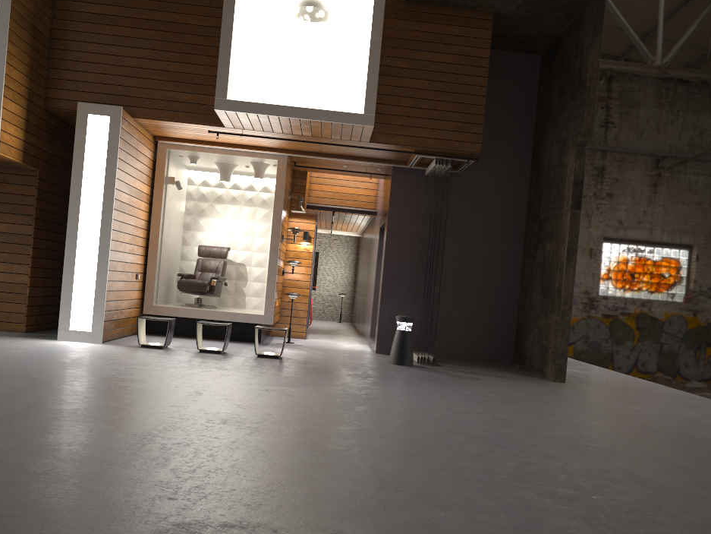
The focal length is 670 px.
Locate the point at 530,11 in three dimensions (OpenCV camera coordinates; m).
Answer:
(2.43, -3.56, 9.48)

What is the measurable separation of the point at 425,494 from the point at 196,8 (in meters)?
8.09

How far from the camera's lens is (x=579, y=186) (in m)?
9.00

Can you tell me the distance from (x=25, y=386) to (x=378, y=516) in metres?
3.61

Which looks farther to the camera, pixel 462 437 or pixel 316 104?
pixel 316 104

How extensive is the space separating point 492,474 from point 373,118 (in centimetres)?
566

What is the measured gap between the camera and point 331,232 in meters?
18.6

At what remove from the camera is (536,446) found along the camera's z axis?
472 centimetres

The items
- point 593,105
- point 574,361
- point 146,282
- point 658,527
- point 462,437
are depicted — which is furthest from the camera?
point 574,361

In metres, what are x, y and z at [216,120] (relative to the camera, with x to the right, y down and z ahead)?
(-1.91, -2.02, 9.40)

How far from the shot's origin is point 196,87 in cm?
940

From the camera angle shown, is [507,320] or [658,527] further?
[507,320]

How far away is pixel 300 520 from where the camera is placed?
9.23 ft

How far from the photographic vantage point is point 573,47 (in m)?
9.54

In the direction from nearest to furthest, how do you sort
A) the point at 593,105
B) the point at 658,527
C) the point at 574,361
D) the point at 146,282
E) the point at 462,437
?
the point at 658,527, the point at 462,437, the point at 593,105, the point at 146,282, the point at 574,361

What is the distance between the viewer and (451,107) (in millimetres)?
9554

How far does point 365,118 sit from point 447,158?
1723 millimetres

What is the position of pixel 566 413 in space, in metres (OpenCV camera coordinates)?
(2.01, 1.40, 6.32)

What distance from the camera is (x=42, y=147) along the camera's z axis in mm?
9334

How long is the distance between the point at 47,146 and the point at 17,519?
26.1 ft

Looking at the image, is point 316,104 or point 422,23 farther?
point 316,104

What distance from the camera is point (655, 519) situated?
324 centimetres

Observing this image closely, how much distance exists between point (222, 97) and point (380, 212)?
476 cm
